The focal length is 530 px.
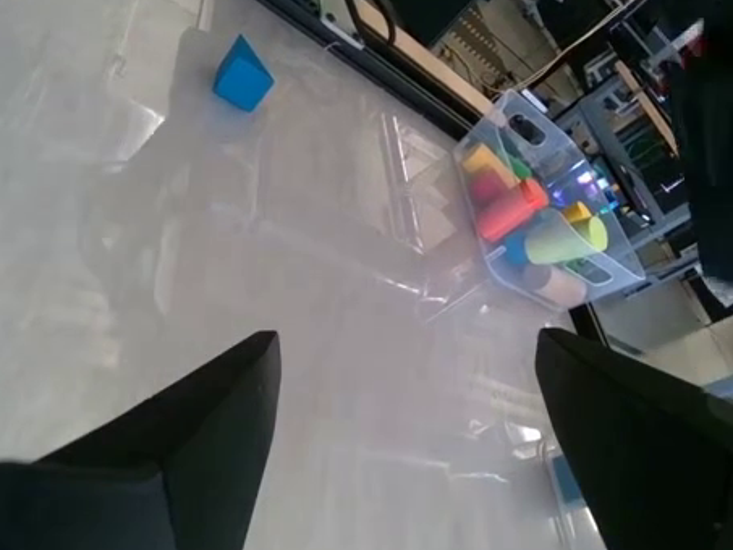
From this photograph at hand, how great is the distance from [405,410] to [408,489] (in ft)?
0.147

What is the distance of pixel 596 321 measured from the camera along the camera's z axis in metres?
0.529

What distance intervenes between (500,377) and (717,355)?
4.669 meters

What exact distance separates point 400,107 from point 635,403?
492mm

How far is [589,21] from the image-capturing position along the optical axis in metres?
3.612

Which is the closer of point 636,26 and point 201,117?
point 201,117

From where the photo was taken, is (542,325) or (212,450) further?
(542,325)

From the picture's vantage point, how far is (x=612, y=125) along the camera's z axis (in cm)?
349.6

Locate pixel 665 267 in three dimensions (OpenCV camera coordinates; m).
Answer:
(1.976, -0.049, 3.477)

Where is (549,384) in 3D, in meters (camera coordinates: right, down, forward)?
(0.035, 0.021, 0.101)

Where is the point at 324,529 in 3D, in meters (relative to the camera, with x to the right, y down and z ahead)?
(-0.018, 0.110, 0.227)

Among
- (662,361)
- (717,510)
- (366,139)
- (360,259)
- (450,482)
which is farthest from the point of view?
(662,361)

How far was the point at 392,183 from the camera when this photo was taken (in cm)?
43.3

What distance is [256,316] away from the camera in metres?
0.264

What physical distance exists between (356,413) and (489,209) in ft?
0.897

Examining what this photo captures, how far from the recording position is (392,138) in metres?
0.480

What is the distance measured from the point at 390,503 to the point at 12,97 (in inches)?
10.30

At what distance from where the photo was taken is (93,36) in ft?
0.954

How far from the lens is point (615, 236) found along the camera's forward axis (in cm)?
50.6

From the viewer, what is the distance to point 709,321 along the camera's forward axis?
4.632 m

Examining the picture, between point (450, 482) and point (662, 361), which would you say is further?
point (662, 361)

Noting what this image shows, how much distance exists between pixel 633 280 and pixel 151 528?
49.2cm

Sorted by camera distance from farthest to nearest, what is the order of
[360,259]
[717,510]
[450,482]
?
[360,259] > [450,482] > [717,510]
